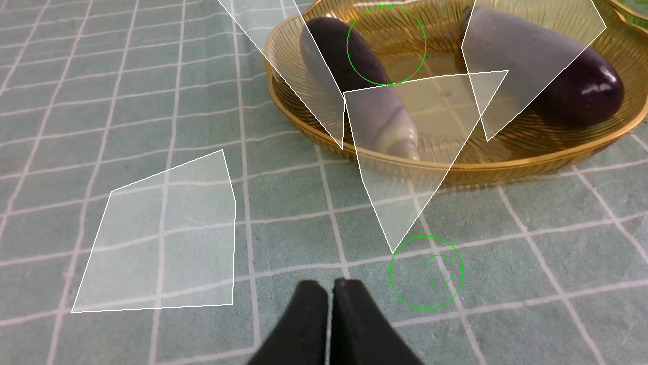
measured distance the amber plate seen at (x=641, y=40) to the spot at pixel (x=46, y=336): 38.3 cm
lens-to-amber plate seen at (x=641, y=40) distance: 35.1 cm
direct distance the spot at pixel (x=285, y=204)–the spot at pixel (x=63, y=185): 14.3 cm
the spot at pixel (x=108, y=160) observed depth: 35.6 cm
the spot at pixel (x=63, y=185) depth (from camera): 34.0 cm
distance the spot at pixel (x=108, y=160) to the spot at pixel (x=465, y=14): 28.1 cm
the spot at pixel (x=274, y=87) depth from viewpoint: 34.6 cm
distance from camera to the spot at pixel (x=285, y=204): 31.3 cm
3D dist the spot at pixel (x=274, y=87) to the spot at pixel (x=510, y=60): 15.3 cm
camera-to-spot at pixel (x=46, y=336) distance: 25.9 cm
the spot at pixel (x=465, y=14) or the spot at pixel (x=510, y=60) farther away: the spot at pixel (x=465, y=14)
